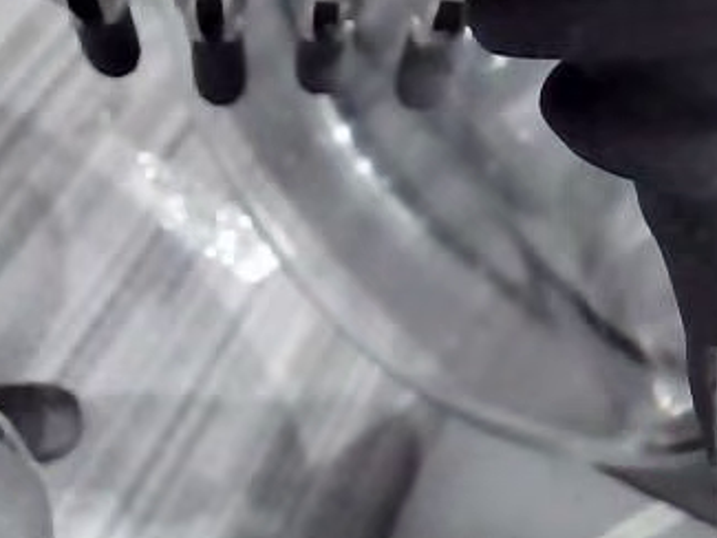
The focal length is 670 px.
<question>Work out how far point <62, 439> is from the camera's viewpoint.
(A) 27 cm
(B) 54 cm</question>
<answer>B</answer>
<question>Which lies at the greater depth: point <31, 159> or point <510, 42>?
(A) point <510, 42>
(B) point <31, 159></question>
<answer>B</answer>
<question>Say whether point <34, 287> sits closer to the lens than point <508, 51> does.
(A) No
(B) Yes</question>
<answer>A</answer>
